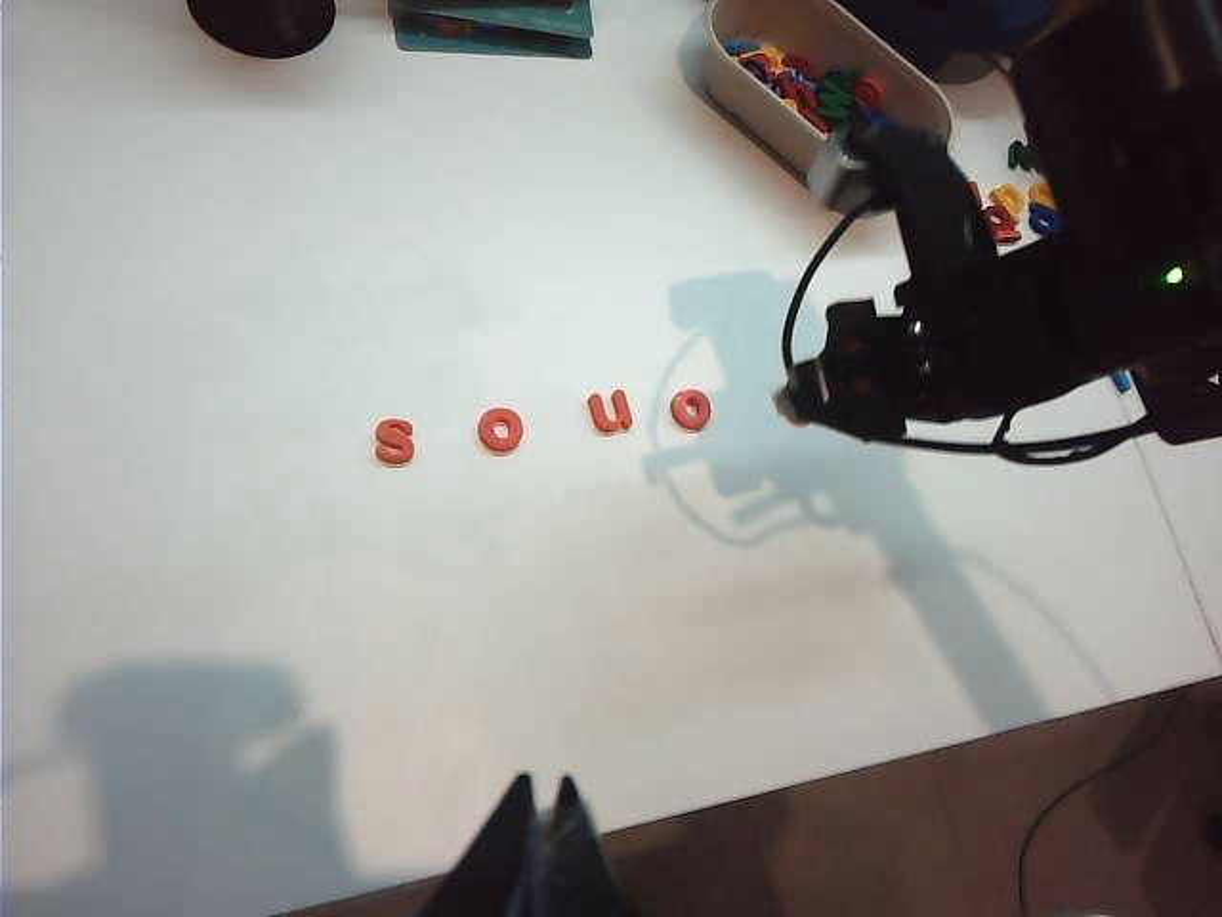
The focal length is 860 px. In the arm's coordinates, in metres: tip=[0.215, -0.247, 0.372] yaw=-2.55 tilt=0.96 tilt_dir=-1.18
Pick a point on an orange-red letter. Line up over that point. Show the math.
Orange-red letter: at (596, 402)
Spot straight below the gripper: (392, 844)
Error right in the picture ≈ 0.083 m
Error up in the picture ≈ 0.235 m
Picture right, in the arm's axes = (cos(yaw), sin(yaw)) = (cos(-2.55), sin(-2.55)) = (-0.830, -0.558)
Picture up, in the arm's axes = (-sin(yaw), cos(yaw)) = (0.558, -0.830)
Move = error right * picture right + error up * picture up = 0.083 * (-0.830, -0.558) + 0.235 * (0.558, -0.830) = (0.062, -0.241) m
New position = tip + move = (0.215, -0.247) + (0.062, -0.241) = (0.277, -0.488) m
Length of the move = sqrt(0.062^2 + (-0.241)^2) = 0.249 m
Lined up to begin with (within 0.02 m)? 0.249 >= 0.02, so no
